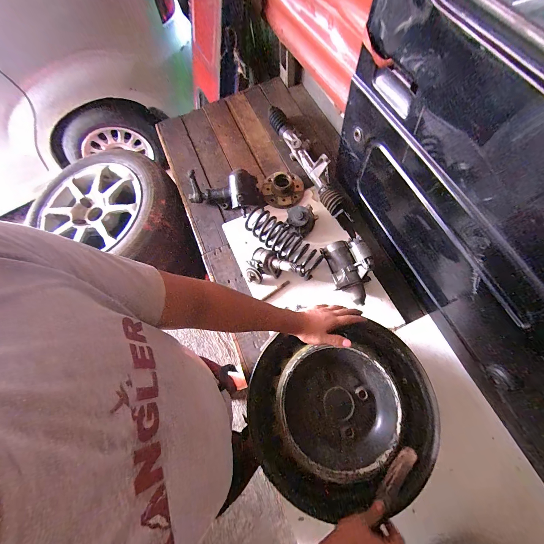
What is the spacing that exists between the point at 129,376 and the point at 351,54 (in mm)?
1032

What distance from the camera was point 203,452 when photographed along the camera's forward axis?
11.70 inches

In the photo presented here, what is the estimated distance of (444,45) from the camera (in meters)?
0.390

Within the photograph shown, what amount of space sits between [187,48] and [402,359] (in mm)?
1862

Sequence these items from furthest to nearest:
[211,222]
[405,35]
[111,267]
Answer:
[211,222] > [405,35] > [111,267]

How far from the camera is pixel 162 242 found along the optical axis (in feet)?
2.846

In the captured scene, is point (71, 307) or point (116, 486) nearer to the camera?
point (116, 486)

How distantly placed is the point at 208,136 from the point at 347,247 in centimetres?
73.7

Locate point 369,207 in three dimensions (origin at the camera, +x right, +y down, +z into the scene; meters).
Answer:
(0.303, -0.198, 0.771)

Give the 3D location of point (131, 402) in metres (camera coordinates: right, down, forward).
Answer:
(-0.121, 0.112, 0.214)

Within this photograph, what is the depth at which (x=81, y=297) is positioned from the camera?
22.2 cm

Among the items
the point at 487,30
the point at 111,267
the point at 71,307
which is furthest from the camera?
the point at 487,30

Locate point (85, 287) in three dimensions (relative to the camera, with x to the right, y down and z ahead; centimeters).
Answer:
(-17.2, 1.4, 23.0)

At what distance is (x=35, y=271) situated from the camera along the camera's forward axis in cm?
19.8

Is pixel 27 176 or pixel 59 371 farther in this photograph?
pixel 27 176

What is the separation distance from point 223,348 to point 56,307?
1233mm

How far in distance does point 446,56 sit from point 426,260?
49.5cm

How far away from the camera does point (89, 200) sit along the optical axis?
93.0 centimetres

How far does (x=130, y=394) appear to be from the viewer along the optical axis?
0.215 meters

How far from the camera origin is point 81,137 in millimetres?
1447

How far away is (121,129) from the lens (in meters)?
1.513

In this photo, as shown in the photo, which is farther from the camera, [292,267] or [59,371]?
[292,267]
